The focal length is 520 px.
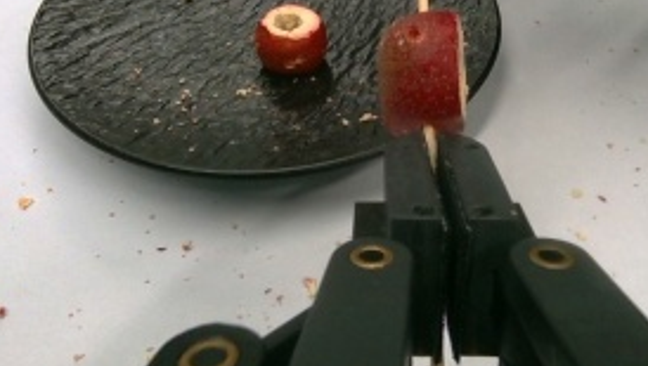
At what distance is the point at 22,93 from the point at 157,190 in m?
0.089

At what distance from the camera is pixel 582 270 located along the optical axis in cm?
6.5

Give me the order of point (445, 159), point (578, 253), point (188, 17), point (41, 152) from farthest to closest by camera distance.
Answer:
1. point (188, 17)
2. point (41, 152)
3. point (445, 159)
4. point (578, 253)

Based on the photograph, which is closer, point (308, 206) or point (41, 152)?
point (308, 206)

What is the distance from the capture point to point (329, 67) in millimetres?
228

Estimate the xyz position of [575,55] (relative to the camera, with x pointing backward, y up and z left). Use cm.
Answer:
(-24.2, 6.4, -12.7)

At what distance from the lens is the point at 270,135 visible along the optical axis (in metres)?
0.197

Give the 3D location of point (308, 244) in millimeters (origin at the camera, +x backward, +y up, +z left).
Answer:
(-186, -22, 5)

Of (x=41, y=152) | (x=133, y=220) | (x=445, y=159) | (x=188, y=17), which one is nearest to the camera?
(x=445, y=159)

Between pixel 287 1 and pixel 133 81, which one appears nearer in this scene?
pixel 133 81

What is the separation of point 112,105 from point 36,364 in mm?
93

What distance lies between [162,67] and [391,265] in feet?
0.613

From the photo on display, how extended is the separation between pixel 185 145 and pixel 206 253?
0.129 feet

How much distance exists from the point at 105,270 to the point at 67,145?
6.4cm

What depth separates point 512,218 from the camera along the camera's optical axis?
74mm

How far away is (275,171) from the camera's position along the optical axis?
0.177 meters

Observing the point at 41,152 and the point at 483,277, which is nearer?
the point at 483,277

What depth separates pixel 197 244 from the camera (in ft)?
0.617

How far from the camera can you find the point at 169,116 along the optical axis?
20.5cm

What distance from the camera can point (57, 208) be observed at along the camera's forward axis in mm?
200

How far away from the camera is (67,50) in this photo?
22.4cm

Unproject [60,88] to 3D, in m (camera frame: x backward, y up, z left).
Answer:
(-0.207, 0.037, 0.101)

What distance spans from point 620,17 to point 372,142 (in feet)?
0.588
